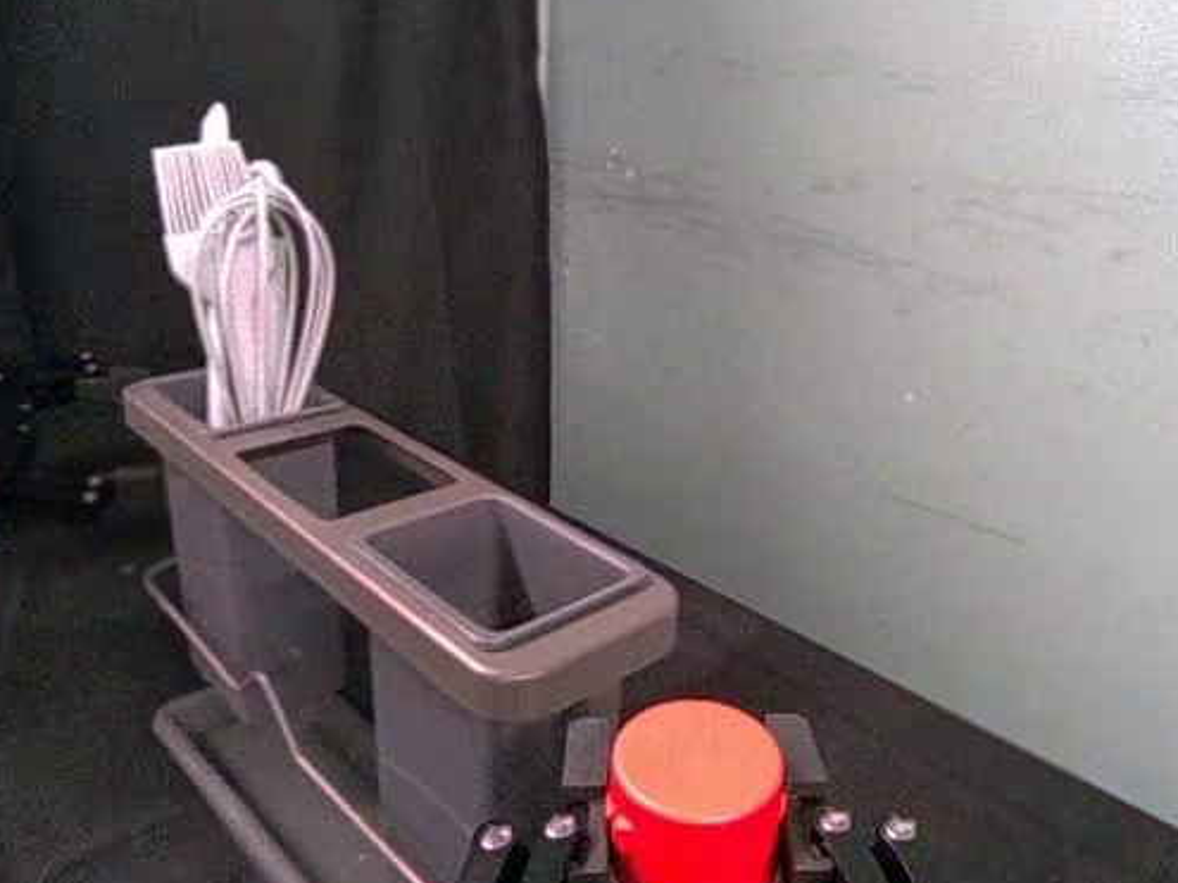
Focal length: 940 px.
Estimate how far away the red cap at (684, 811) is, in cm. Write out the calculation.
Physical size: about 2.6 cm
Edge pixels: (608, 811), (784, 811)
Apparent size = 784 - 608 = 176 px
Depth = focal length * physical size / apparent size = 940 * 2.6 / 176 = 13.9 cm
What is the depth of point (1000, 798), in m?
0.390
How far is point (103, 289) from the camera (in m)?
0.846
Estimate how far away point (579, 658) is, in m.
0.205
